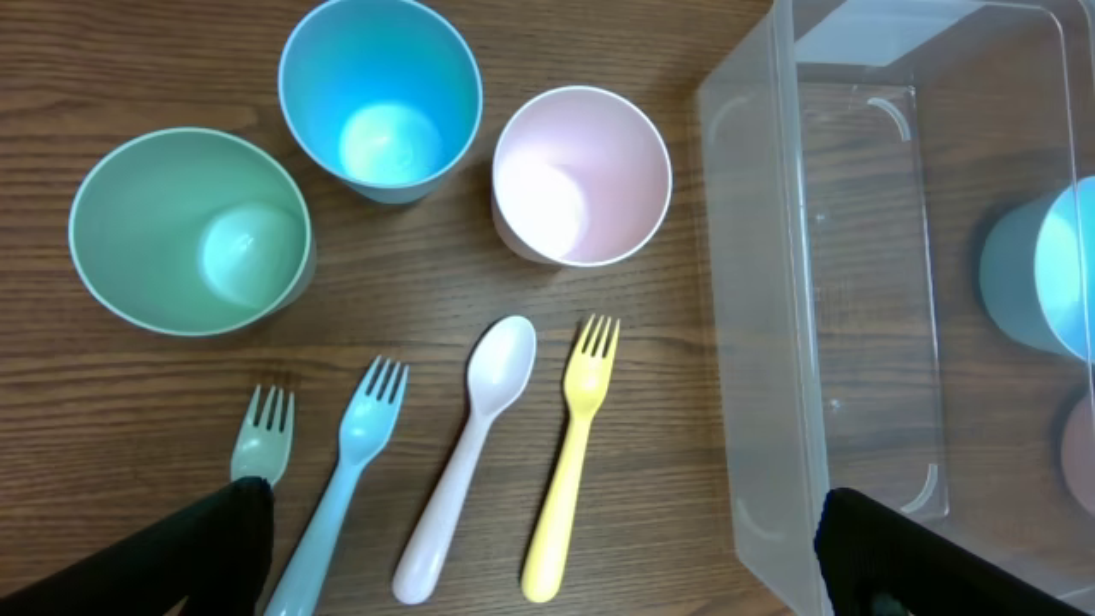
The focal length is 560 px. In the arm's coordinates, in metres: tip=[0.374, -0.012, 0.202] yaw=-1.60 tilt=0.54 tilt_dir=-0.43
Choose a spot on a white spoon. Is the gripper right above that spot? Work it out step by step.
White spoon: pixel (503, 356)
Where the gripper would land: (459, 384)
Offset right in the picture ~ 0.023 m
Offset up in the picture ~ 0.016 m
Picture right, in the arm's axes = (cos(yaw), sin(yaw)) = (cos(-1.60), sin(-1.60)) = (-0.029, -1.000)
Picture up, in the arm's axes = (-sin(yaw), cos(yaw)) = (1.000, -0.029)
Move = offset right * picture right + offset up * picture up = 0.023 * (-0.029, -1.000) + 0.016 * (1.000, -0.029) = (0.015, -0.023) m
Target = tip + move = (0.374, -0.012) + (0.015, -0.023) = (0.389, -0.035) m
Length of the move = sqrt(0.015**2 + (-0.023)**2) = 0.027 m
Lined up (within 0.02 m)? 0.027 >= 0.02, so no
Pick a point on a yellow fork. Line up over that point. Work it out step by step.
Yellow fork: pixel (594, 349)
Where the gripper would land: (459, 384)
Offset right in the picture ~ 0.074 m
Offset up in the picture ~ 0.019 m
Picture right, in the arm's axes = (cos(yaw), sin(yaw)) = (cos(-1.60), sin(-1.60)) = (-0.029, -1.000)
Picture up, in the arm's axes = (-sin(yaw), cos(yaw)) = (1.000, -0.029)
Move = offset right * picture right + offset up * picture up = 0.074 * (-0.029, -1.000) + 0.019 * (1.000, -0.029) = (0.017, -0.075) m
Target = tip + move = (0.374, -0.012) + (0.017, -0.075) = (0.391, -0.087) m
Length of the move = sqrt(0.017**2 + (-0.075)**2) = 0.077 m
Lined up before the move (within 0.02 m)? 0.077 >= 0.02, so no
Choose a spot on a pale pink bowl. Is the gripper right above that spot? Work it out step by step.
Pale pink bowl: pixel (584, 171)
Where the gripper would land: (459, 384)
Offset right in the picture ~ 0.062 m
Offset up in the picture ~ 0.114 m
Picture right, in the arm's axes = (cos(yaw), sin(yaw)) = (cos(-1.60), sin(-1.60)) = (-0.029, -1.000)
Picture up, in the arm's axes = (-sin(yaw), cos(yaw)) = (1.000, -0.029)
Move = offset right * picture right + offset up * picture up = 0.062 * (-0.029, -1.000) + 0.114 * (1.000, -0.029) = (0.112, -0.065) m
Target = tip + move = (0.374, -0.012) + (0.112, -0.065) = (0.486, -0.077) m
Length of the move = sqrt(0.112**2 + (-0.065)**2) = 0.129 m
Lined up (within 0.02 m)? 0.129 >= 0.02, so no
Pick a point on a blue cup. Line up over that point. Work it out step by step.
Blue cup: pixel (378, 74)
Where the gripper would land: (459, 384)
Offset right in the picture ~ -0.043 m
Offset up in the picture ~ 0.151 m
Picture right, in the arm's axes = (cos(yaw), sin(yaw)) = (cos(-1.60), sin(-1.60)) = (-0.029, -1.000)
Picture up, in the arm's axes = (-sin(yaw), cos(yaw)) = (1.000, -0.029)
Move = offset right * picture right + offset up * picture up = -0.043 * (-0.029, -1.000) + 0.151 * (1.000, -0.029) = (0.152, 0.039) m
Target = tip + move = (0.374, -0.012) + (0.152, 0.039) = (0.526, 0.027) m
Length of the move = sqrt(0.152**2 + 0.039**2) = 0.157 m
Lined up before the move (within 0.02 m)? 0.157 >= 0.02, so no
